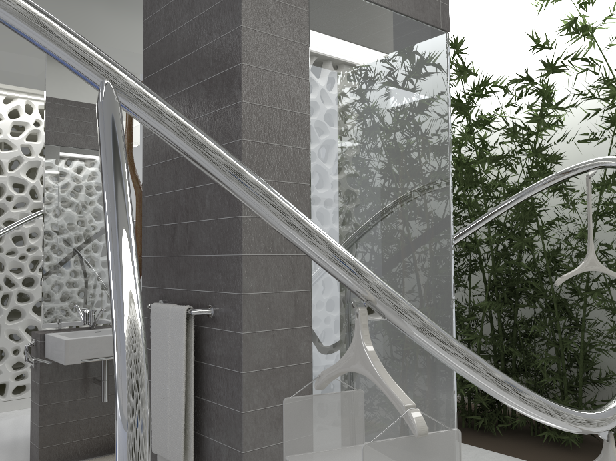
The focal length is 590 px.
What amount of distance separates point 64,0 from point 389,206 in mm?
4876

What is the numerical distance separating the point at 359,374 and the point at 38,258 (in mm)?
4725

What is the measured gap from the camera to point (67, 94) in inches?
159

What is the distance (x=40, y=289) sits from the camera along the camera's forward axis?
6006 mm

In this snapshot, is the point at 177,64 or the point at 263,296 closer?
the point at 263,296

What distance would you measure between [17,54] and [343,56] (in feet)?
14.5

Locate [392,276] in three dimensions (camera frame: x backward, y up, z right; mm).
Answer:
(-2512, -197, 360)

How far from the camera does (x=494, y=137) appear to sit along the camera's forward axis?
19.6ft

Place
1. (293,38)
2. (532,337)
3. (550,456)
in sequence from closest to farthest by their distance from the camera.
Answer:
(293,38)
(550,456)
(532,337)

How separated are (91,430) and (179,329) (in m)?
2.23

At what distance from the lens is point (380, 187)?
8.15 feet

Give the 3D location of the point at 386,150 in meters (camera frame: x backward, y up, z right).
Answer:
(-2.52, 0.34, 0.33)

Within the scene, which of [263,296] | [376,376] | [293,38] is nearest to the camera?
[376,376]

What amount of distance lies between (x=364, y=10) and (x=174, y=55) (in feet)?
2.66

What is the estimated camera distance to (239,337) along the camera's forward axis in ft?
6.63

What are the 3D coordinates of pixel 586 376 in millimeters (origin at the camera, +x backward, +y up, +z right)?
(-4846, -1195, 2282)

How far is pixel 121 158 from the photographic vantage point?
2.88ft

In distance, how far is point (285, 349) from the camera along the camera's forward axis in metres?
2.13

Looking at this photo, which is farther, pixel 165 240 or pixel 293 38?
pixel 165 240

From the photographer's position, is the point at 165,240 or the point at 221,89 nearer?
the point at 221,89

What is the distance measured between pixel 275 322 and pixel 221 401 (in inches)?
13.4

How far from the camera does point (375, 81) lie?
8.18 ft

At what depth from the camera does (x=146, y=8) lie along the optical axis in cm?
266
